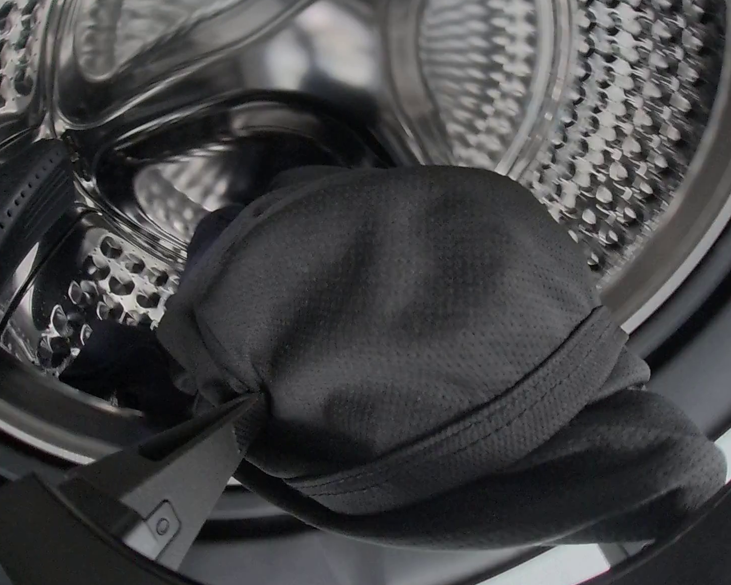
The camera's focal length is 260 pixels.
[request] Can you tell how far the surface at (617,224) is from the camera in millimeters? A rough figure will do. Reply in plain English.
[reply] The camera is separated from the surface at (617,224) by 171 millimetres.
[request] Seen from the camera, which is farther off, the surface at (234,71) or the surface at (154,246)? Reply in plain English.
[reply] Between the surface at (234,71) and the surface at (154,246), the more distant from the lens is the surface at (154,246).
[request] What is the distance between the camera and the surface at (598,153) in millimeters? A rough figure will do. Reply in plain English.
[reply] Relative to the camera, the surface at (598,153) sits at a depth of 174 millimetres.
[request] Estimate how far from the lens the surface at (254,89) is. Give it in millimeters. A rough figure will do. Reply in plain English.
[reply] In camera coordinates, the surface at (254,89) has a depth of 149 millimetres.
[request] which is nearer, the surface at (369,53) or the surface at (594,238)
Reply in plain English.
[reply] The surface at (369,53) and the surface at (594,238) differ in depth, and the closer of them is the surface at (369,53).
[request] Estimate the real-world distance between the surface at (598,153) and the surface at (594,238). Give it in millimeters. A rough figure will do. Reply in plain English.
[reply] The direct distance between the surface at (598,153) and the surface at (594,238) works out to 87 millimetres.
